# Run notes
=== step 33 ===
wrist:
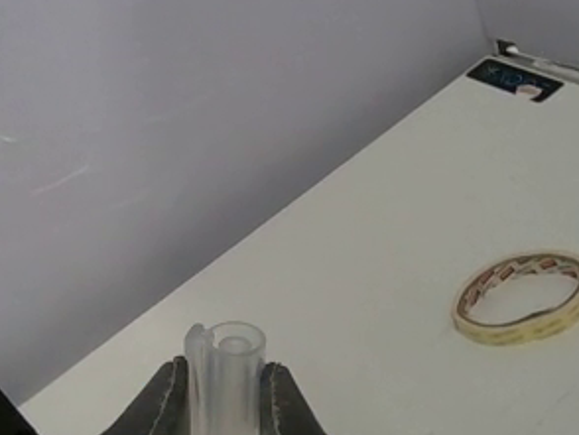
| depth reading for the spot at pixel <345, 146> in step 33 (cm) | 86.6 |
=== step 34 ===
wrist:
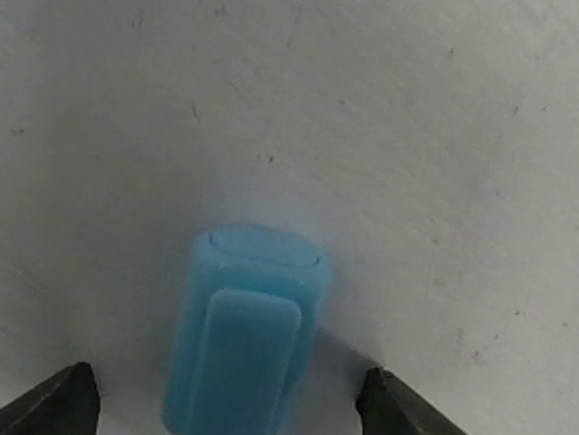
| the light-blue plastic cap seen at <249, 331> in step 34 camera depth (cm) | 12.2 |
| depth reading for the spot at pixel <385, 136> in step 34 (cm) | 12.4 |
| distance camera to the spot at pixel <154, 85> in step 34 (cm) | 12.1 |
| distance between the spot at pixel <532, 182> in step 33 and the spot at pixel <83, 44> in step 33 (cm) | 40.9 |
